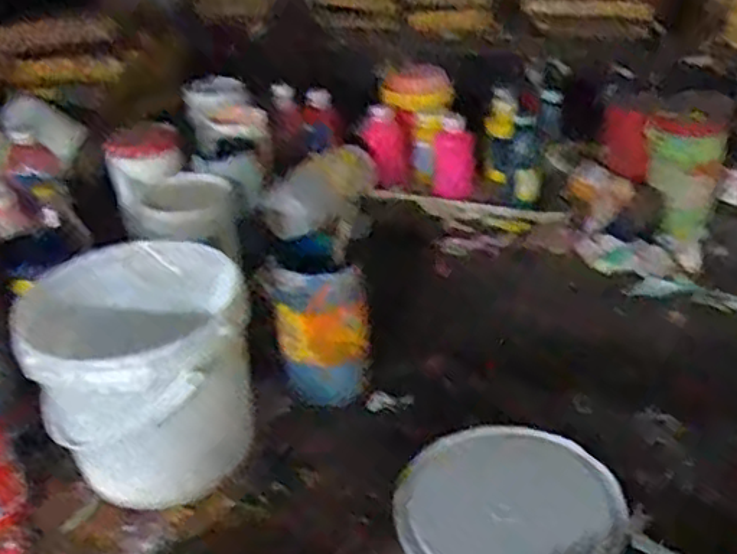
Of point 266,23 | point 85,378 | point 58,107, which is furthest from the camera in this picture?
point 266,23

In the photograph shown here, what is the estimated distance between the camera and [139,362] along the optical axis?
0.667 metres

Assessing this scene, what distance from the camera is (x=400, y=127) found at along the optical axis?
129.1cm

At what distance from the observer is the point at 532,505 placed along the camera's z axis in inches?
28.02

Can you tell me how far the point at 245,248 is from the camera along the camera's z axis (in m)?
1.096

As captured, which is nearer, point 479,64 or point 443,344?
point 443,344

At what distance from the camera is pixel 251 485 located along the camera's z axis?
2.638ft

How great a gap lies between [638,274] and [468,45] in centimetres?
79.6

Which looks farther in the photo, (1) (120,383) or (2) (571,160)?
(2) (571,160)

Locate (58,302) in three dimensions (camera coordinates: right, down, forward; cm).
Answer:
(-28.2, 2.3, 75.1)

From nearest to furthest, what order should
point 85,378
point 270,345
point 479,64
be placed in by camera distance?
point 85,378
point 270,345
point 479,64

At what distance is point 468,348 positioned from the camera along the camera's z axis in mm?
1001

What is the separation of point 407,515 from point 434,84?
79.6 cm

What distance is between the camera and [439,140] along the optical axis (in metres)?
1.214

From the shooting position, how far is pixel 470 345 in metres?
1.003

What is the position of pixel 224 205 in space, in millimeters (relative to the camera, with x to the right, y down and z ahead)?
(-185, -91, 1054)

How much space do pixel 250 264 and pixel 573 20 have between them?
3.356ft

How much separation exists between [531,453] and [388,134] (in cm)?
67.1

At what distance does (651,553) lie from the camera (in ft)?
2.180

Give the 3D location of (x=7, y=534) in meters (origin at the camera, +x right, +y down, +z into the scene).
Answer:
(-0.325, 0.232, 0.737)

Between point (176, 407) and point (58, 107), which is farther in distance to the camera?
point (58, 107)

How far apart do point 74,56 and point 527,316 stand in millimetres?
934

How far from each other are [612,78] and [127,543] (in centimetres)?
147.2
